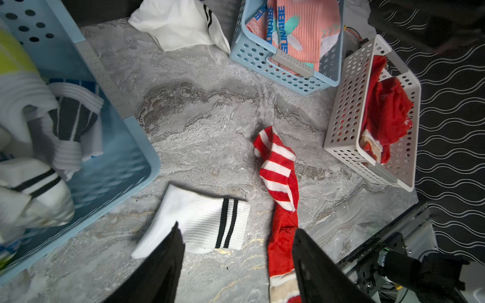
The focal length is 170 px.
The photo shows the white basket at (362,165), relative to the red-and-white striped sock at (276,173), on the right.
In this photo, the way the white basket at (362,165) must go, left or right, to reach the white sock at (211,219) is left.
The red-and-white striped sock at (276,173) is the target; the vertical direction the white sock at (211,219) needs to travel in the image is up.
